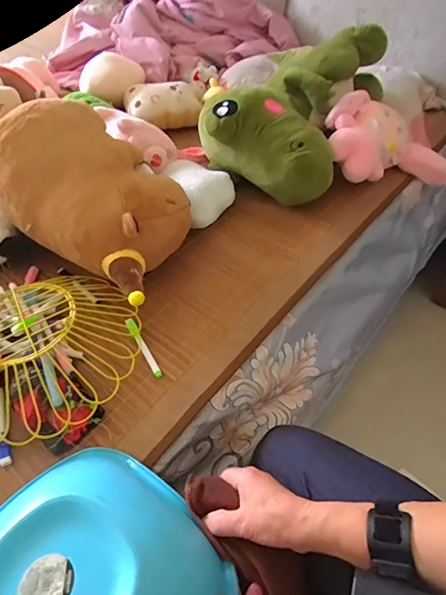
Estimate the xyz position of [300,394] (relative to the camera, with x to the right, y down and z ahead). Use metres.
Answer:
(0.131, 0.164, 0.686)

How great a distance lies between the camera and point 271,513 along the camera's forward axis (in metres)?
0.403

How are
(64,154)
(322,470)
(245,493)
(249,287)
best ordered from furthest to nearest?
(249,287) → (64,154) → (322,470) → (245,493)

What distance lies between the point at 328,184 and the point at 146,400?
50.6 centimetres

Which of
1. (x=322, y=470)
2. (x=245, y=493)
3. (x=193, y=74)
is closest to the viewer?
(x=245, y=493)

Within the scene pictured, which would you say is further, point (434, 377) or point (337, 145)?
point (434, 377)

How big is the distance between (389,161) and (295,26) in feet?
2.050

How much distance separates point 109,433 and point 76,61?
1.143m

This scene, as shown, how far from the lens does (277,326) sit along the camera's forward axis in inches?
25.36

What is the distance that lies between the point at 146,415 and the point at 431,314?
1133 millimetres

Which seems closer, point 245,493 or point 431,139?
point 245,493

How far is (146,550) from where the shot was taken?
36.2 centimetres

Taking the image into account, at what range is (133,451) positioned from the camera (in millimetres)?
507

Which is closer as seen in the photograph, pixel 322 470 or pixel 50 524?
pixel 50 524

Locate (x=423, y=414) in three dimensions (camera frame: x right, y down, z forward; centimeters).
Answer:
(77.8, 45.6, 158.3)

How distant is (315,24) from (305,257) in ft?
2.641

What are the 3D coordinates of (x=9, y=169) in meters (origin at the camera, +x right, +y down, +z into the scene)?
(-0.321, -0.193, 0.612)

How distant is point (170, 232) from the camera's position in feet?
2.136

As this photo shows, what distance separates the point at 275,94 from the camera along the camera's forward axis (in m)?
0.872

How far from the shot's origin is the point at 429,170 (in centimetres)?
86.7

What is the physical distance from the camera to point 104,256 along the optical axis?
60.0cm

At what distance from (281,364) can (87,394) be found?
291mm

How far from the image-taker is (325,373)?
71.3 cm
